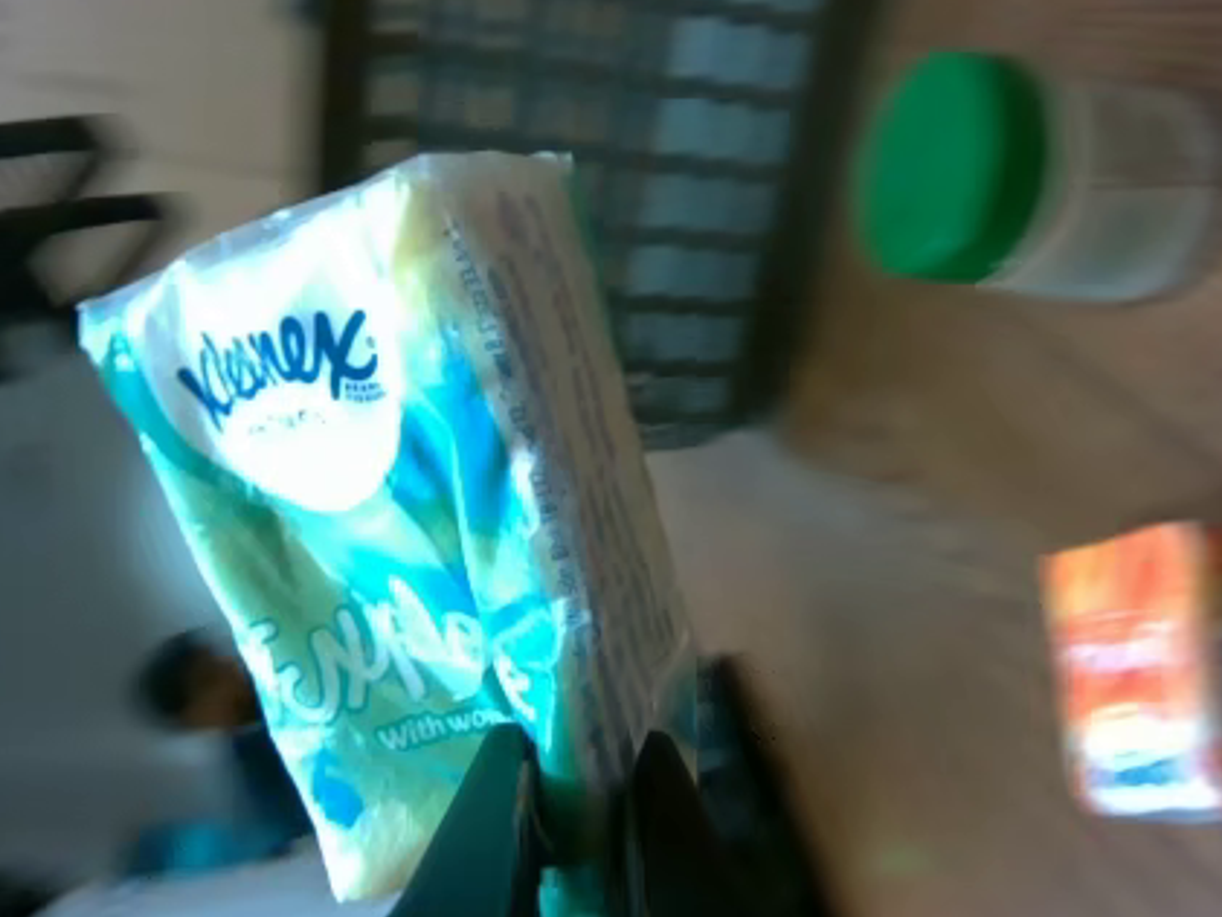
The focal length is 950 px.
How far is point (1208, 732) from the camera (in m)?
0.237
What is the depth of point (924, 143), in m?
0.274
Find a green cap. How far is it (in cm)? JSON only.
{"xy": [956, 149], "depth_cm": 25.8}
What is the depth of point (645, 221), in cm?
47.4
